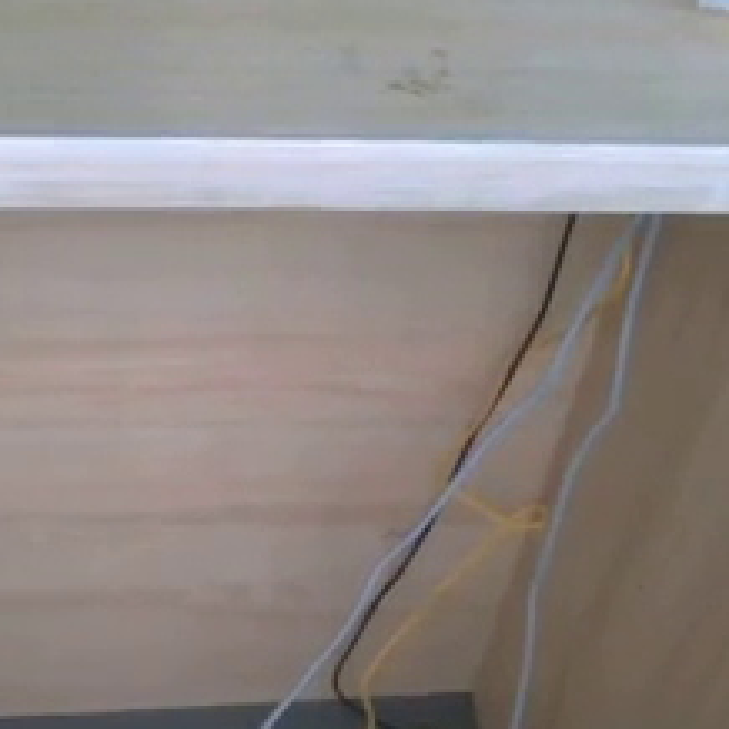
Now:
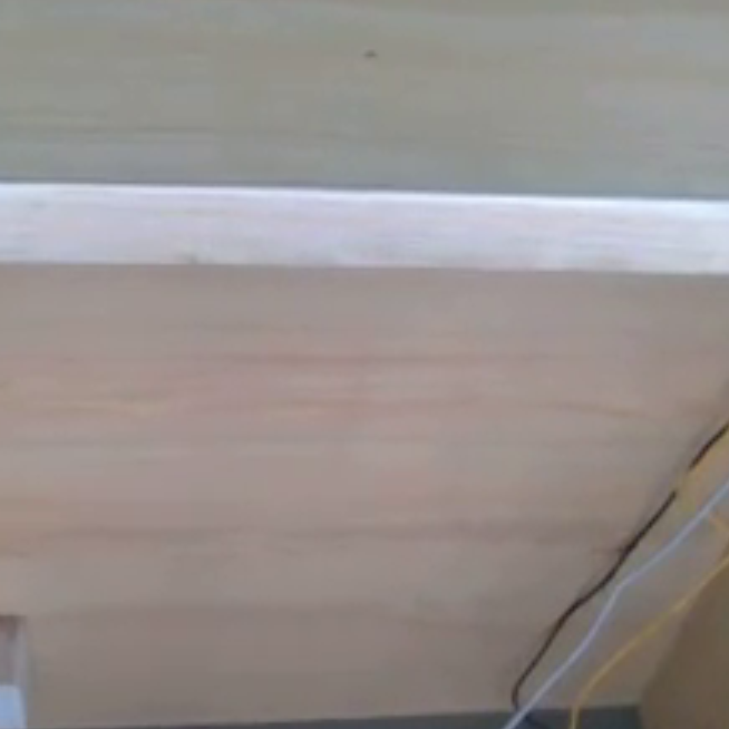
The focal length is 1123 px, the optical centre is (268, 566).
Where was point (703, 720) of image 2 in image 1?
[514, 705]
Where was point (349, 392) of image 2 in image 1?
[97, 377]
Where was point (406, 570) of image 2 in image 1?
[198, 556]
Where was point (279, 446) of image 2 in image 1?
[38, 432]
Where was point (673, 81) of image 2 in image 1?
out of view
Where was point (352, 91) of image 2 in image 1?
out of view
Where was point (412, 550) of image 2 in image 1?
[200, 535]
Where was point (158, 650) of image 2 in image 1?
out of view
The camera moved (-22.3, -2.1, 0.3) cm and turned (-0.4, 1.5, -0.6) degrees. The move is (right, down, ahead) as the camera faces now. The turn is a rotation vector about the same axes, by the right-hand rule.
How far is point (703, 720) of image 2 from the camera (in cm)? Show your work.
In image 1: (514, 705)
Lens distortion: small
Corrected for the turn = (514, 705) rotated by (0.4, -1.5, 0.6) degrees = (482, 699)
Disparity in x = 482 − 703 = -221 px
Pixels from centre = 482 − 268 = 214 px
Depth = (focal length × move right − pixels from centre × move ahead) ÷ disparity = (1123 × (-22.3) − 214 × 0.3) ÷ (-221) = (-25042.9 − 64.2) ÷ (-221) = -25107.1 ÷ (-221) = 113.6 cm
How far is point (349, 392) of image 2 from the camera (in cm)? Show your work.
In image 1: (97, 377)
Lens distortion: small
Corrected for the turn = (97, 377) rotated by (0.4, -1.5, 0.6) degrees = (69, 366)
Disparity in x = 69 − 349 = -280 px
Pixels from centre = 69 − 268 = -199 px
Depth = (focal length × move right − pixels from centre × move ahead) ÷ disparity = (1123 × (-22.3) − (-199) × 0.3) ÷ (-280) = (-25042.9 − (-59.7)) ÷ (-280) = -24983.2 ÷ (-280) = 89.2 cm
